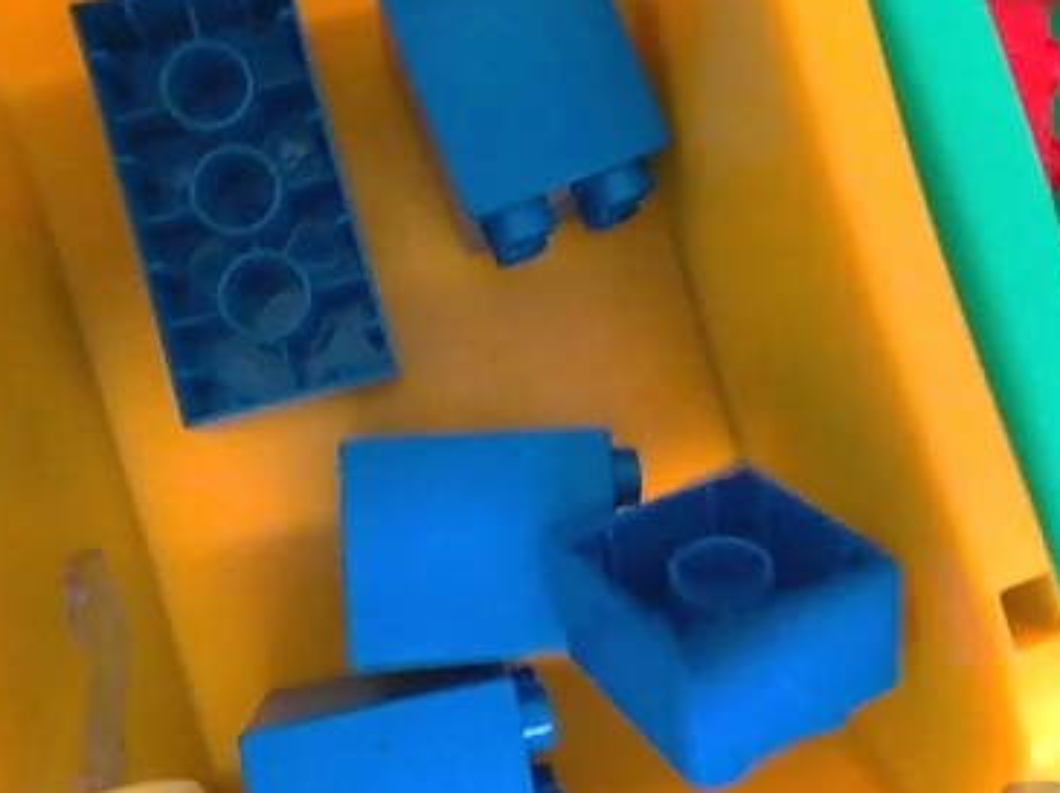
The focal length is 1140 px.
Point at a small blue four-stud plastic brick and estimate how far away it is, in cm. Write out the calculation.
Pixel: (518, 59)
Endpoints: (428, 125), (630, 44)
Apparent size = sqrt((630 - 428)^2 + (125 - 44)^2) = 218 px
Real size ≈ 3.1 cm
Depth = focal length * real size / apparent size = 1140 * 3.1 / 218 = 16.2 cm
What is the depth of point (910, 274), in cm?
12.3
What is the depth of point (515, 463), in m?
0.161
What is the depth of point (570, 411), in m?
0.194
